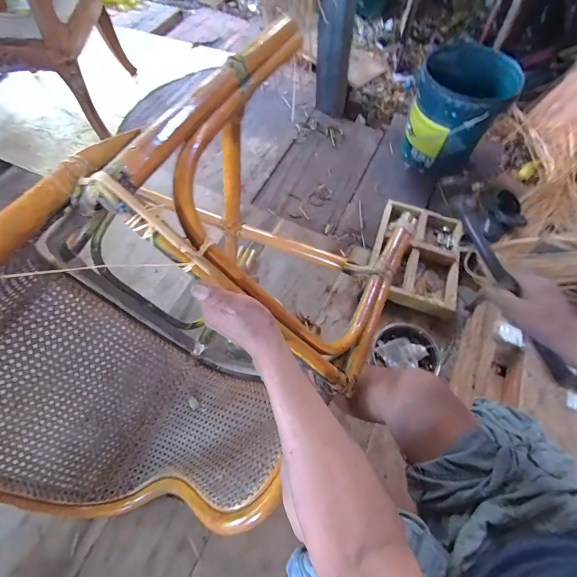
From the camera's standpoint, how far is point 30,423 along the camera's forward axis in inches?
25.72

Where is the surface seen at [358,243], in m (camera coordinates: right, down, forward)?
(0.234, -0.153, 1.133)

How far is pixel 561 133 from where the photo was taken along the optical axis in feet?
4.692

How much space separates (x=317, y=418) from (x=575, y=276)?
0.649 metres

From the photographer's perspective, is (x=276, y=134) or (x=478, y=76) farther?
(x=276, y=134)

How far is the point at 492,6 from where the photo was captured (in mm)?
1864

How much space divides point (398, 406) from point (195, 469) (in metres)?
0.427

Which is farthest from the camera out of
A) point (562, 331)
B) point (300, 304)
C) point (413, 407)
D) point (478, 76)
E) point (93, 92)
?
point (93, 92)

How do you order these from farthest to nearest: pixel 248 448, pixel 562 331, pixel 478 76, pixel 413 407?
1. pixel 478 76
2. pixel 248 448
3. pixel 413 407
4. pixel 562 331

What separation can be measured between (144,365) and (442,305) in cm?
77.1

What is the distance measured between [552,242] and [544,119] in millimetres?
1198

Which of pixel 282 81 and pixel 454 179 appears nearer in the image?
pixel 454 179

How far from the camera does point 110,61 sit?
131.4 cm

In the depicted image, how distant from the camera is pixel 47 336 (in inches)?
25.45

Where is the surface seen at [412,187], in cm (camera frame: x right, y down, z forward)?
(48.2, -39.3, 131.1)

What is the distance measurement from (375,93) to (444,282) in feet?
4.010

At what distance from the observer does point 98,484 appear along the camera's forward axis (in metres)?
0.732

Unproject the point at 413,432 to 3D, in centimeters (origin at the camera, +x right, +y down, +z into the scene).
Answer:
(20.0, 23.0, 53.9)

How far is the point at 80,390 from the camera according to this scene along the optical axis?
2.282ft

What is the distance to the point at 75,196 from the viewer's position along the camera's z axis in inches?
13.64

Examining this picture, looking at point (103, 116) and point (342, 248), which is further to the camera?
point (103, 116)

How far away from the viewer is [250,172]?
1.267 m

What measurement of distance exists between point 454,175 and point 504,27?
1.071 metres
